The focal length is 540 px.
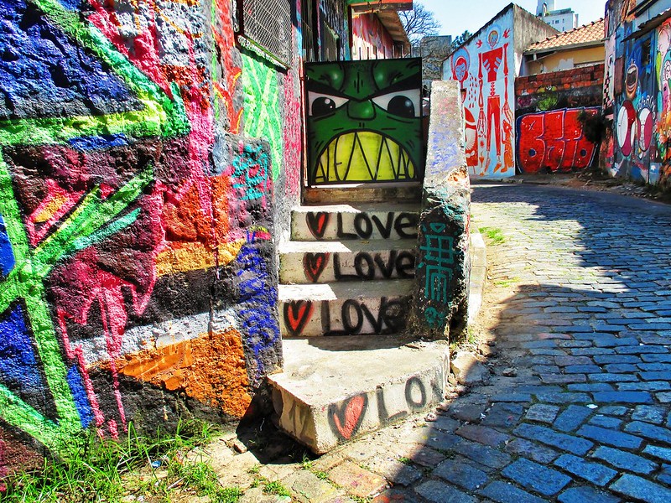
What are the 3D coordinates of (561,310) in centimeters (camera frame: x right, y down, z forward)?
(212, 56, 503)

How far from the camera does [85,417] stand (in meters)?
2.57

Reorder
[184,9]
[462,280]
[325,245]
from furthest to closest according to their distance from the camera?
[325,245] → [462,280] → [184,9]

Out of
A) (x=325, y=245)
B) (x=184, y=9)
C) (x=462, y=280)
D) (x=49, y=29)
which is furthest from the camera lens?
(x=325, y=245)

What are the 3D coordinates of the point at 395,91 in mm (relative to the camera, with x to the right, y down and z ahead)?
(730, -1945, 6520)

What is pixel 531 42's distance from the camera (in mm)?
21750

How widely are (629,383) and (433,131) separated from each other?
2775 millimetres

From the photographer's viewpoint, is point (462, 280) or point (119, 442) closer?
point (119, 442)

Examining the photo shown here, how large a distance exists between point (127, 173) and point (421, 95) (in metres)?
4.71

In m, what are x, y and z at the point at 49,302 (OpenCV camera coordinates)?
(-1.29, 0.23, 2.42)

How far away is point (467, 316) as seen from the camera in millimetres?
4172

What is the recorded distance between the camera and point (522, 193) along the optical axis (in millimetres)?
14125

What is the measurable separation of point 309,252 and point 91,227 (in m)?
2.36

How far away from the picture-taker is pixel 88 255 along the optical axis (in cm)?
252

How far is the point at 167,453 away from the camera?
110 inches

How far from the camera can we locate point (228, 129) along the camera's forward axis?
3.35 m

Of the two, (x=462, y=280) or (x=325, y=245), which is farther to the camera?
(x=325, y=245)

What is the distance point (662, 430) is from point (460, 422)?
107cm

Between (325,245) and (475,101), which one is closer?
(325,245)

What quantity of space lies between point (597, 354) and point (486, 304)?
1.48 metres

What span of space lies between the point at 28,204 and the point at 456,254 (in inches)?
109

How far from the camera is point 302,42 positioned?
6.46 metres

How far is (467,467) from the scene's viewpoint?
2.72 metres
